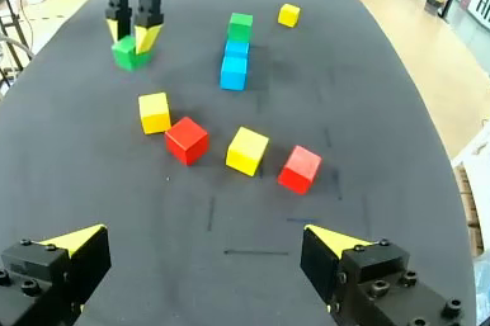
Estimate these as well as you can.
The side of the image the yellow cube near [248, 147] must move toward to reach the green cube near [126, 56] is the left.
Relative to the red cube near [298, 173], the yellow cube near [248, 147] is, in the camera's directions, 4.5 cm left, 2.3 cm up and 1.4 cm forward.
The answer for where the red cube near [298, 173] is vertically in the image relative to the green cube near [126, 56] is down.
